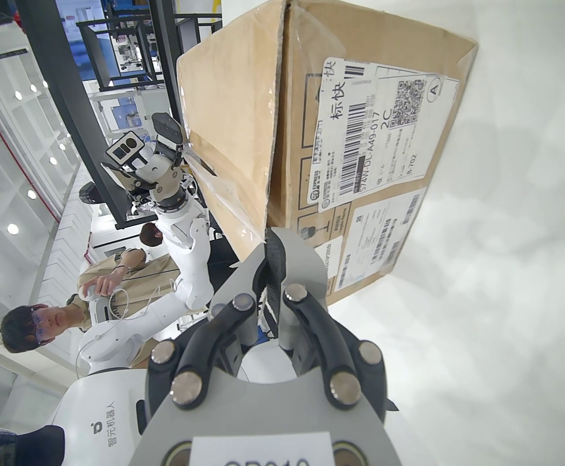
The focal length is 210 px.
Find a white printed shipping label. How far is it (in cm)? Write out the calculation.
Position in the image: (379, 131)
Opposite edges: (376, 191), (392, 66)
Size in pixels = sqrt((392 - 376)**2 + (191 - 66)**2) = 126 px
Physical size ~ 8.2 cm
Distance from the camera = focal length * physical size / size in pixels = 210 * 8.2 / 126 = 13.7 cm
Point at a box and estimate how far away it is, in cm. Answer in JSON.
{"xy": [229, 110], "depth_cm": 14.4}
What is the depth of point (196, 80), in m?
0.201
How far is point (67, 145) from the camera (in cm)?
445.4
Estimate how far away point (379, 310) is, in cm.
32.0
